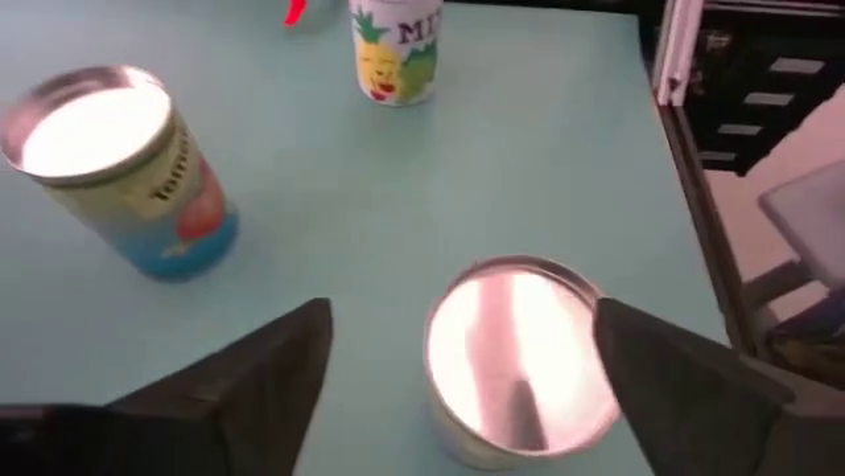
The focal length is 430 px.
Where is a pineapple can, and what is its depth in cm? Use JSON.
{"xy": [394, 24], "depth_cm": 27.3}
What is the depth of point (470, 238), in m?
0.269
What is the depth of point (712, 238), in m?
0.276
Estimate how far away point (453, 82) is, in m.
0.338
